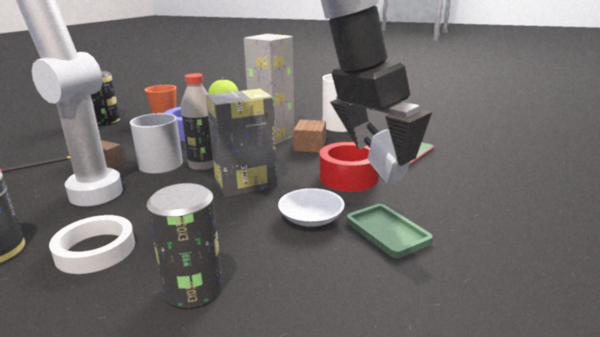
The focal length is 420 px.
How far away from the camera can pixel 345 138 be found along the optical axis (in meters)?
0.933

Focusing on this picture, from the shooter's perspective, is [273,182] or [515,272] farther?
[273,182]

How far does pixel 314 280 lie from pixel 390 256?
10.8 centimetres

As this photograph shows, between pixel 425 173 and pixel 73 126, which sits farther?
pixel 425 173

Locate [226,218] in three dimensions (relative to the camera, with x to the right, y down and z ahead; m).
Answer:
(-0.109, 0.074, 0.629)

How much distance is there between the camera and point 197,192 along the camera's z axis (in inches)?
17.38

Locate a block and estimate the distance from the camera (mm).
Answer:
[309, 136], 844 mm

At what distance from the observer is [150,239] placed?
0.580 m

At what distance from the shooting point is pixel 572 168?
0.771 metres

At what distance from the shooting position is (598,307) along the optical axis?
0.451 meters

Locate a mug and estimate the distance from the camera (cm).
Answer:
[157, 142], 75.6 cm

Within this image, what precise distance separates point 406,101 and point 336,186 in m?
0.583

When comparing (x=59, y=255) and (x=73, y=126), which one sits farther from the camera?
(x=73, y=126)

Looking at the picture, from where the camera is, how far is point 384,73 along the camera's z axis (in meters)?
0.349

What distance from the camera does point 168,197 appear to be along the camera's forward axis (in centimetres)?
43.3

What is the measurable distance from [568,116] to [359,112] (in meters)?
0.866

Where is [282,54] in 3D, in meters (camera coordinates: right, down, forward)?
(-0.034, -0.229, 0.847)

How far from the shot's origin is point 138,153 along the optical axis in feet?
2.537

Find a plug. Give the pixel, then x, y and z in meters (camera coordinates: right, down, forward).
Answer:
[384,156], at (0.079, -0.012, 0.395)

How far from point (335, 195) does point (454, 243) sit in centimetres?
18.1
